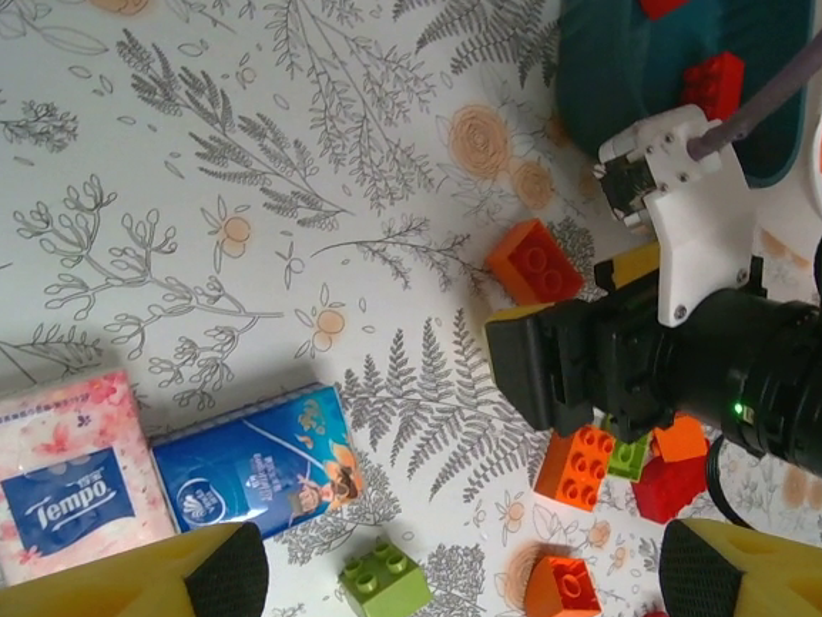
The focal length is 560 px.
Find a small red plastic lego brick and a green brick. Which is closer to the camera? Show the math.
Small red plastic lego brick: at (527, 262), depth ≈ 29.4 cm
Green brick: at (385, 584), depth ≈ 24.9 cm
Depths: 24.9 < 29.4
Closer: green brick
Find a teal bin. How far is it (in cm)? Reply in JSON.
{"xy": [623, 63], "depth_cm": 26.2}
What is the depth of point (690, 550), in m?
0.083
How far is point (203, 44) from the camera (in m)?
0.230
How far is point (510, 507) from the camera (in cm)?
32.1
